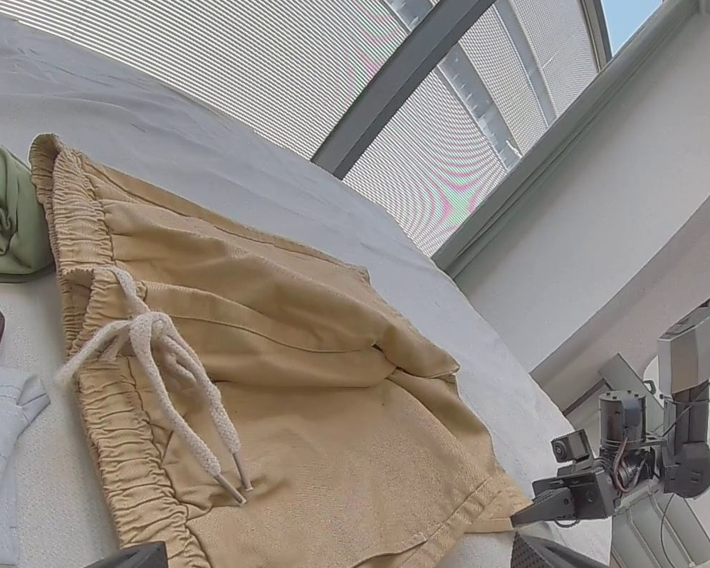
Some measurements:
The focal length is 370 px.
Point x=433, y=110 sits 158cm from the camera.
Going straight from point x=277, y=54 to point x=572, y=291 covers 178cm.
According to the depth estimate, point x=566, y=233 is 195cm from the camera.
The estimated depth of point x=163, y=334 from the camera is 16cm.
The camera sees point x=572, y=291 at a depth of 188cm.
